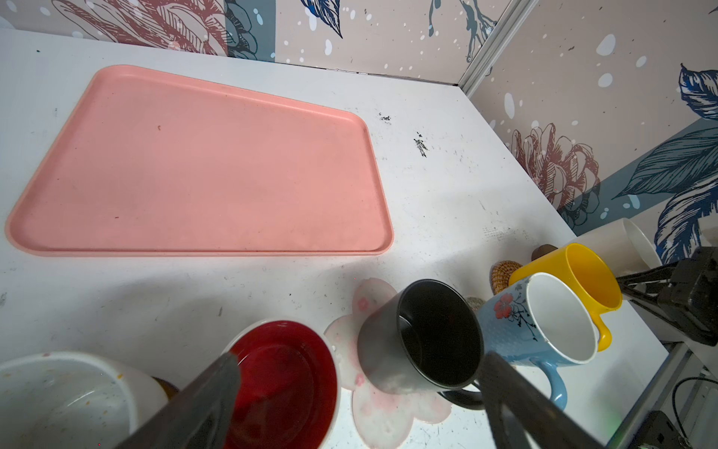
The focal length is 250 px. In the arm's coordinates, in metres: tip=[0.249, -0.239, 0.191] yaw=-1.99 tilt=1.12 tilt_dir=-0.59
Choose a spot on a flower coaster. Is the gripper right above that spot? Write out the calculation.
Flower coaster: at (384, 415)
Going straight down, the gripper lands at: (290, 394)
Offset right in the picture: about 0.096 m
Offset up in the picture: about -0.015 m
Picture right, in the arm's axes = (cos(yaw), sin(yaw)) = (cos(-1.99), sin(-1.99)) = (-0.407, -0.913)
Picture up, in the arm's axes = (-sin(yaw), cos(yaw)) = (0.913, -0.407)
Move = offset right * picture right + offset up * picture up = 0.096 * (-0.407, -0.913) + (-0.015) * (0.913, -0.407) = (-0.053, -0.082) m
Target = tip + move = (0.249, -0.239) + (-0.053, -0.082) = (0.196, -0.321) m
Length of the move = sqrt((-0.053)^2 + (-0.082)^2) = 0.098 m
Lined up (within 0.02 m)? 0.098 >= 0.02, so no
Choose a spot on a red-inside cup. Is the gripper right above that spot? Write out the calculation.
Red-inside cup: at (287, 381)
Going straight down, the gripper lands at: (290, 394)
Offset right in the picture: about -0.004 m
Offset up in the picture: about 0.010 m
Picture right, in the arm's axes = (cos(yaw), sin(yaw)) = (cos(-1.99), sin(-1.99)) = (-0.407, -0.913)
Picture up, in the arm's axes = (-sin(yaw), cos(yaw)) = (0.913, -0.407)
Move = offset right * picture right + offset up * picture up = -0.004 * (-0.407, -0.913) + 0.010 * (0.913, -0.407) = (0.011, 0.000) m
Target = tip + move = (0.249, -0.239) + (0.011, 0.000) = (0.260, -0.239) m
Length of the move = sqrt(0.011^2 + 0.000^2) = 0.011 m
Lined up (within 0.02 m)? 0.011 < 0.02, so yes
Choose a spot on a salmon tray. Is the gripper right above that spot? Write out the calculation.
Salmon tray: at (195, 167)
Going straight down, the gripper lands at: (290, 394)
Offset right in the picture: about -0.148 m
Offset up in the picture: about 0.222 m
Picture right, in the arm's axes = (cos(yaw), sin(yaw)) = (cos(-1.99), sin(-1.99)) = (-0.407, -0.913)
Picture up, in the arm's axes = (-sin(yaw), cos(yaw)) = (0.913, -0.407)
Move = offset right * picture right + offset up * picture up = -0.148 * (-0.407, -0.913) + 0.222 * (0.913, -0.407) = (0.263, 0.045) m
Target = tip + move = (0.249, -0.239) + (0.263, 0.045) = (0.512, -0.194) m
Length of the move = sqrt(0.263^2 + 0.045^2) = 0.267 m
Lined up (within 0.02 m)? 0.267 >= 0.02, so no
